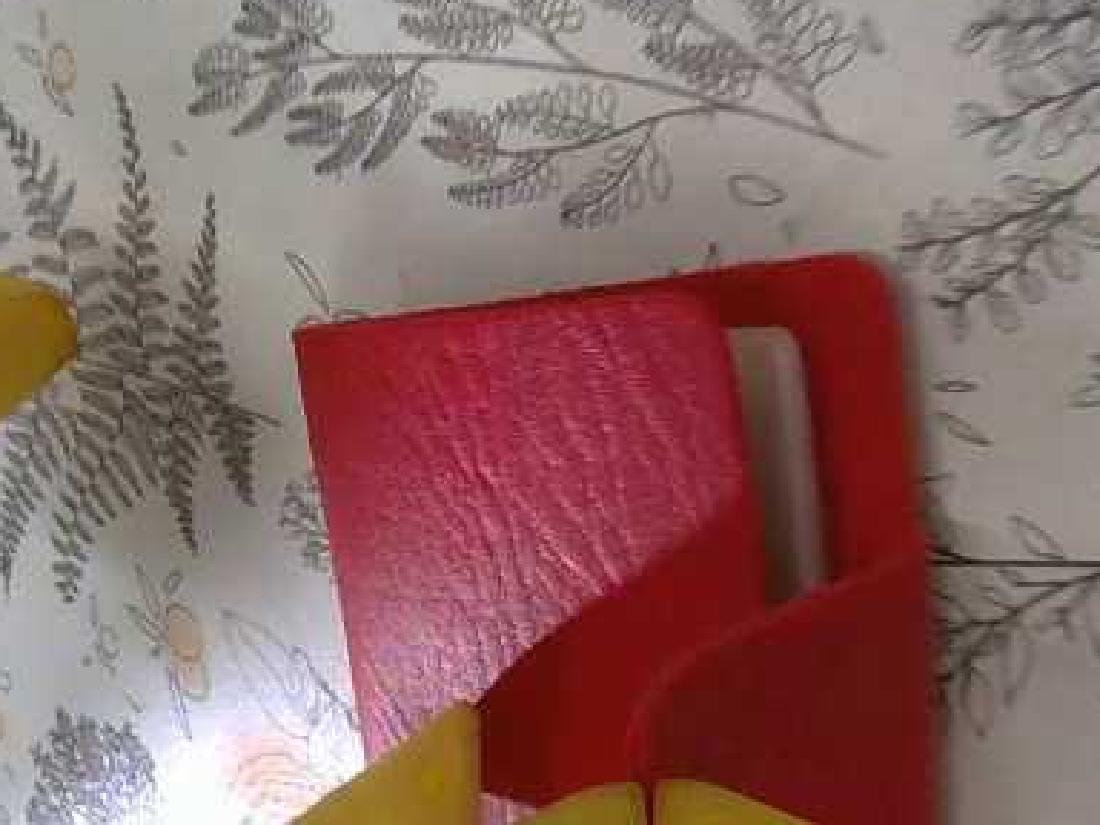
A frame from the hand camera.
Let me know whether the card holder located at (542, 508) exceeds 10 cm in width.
No
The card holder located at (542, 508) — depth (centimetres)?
The depth of the card holder located at (542, 508) is 13.0 cm.
